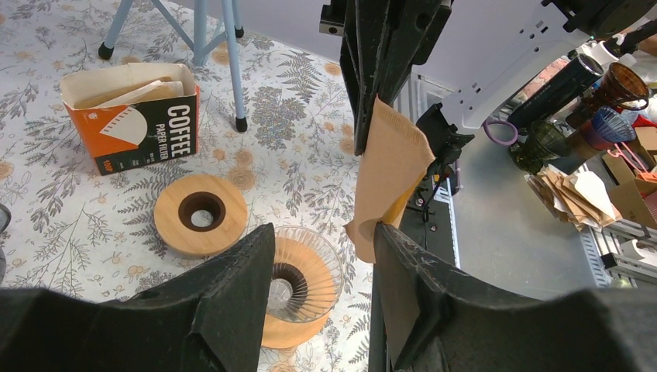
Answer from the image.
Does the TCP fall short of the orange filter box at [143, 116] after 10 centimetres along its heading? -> yes
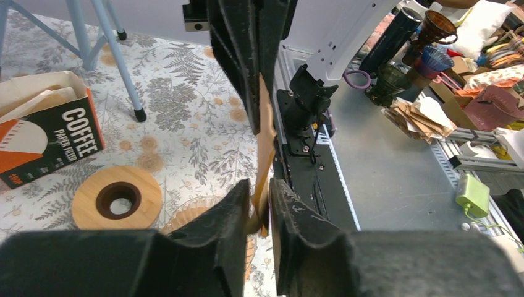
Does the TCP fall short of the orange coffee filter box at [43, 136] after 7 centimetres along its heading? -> yes
